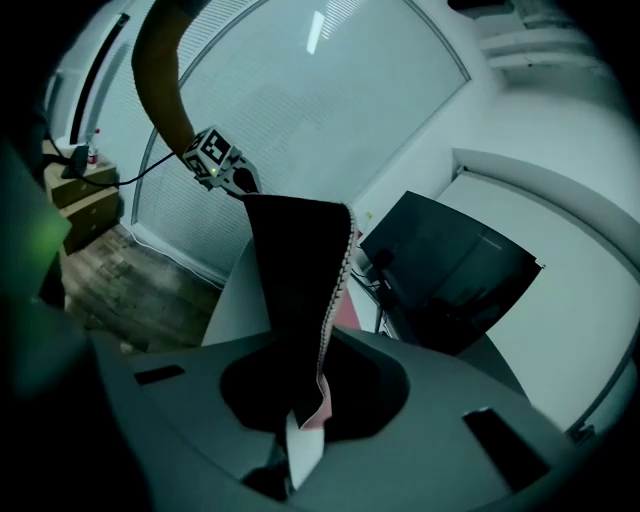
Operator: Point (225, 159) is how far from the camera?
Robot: 24.8 cm.
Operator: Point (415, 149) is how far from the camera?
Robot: 69.8 cm.
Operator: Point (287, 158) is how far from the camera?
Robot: 65.8 cm.
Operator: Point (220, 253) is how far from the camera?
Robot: 90.7 cm.
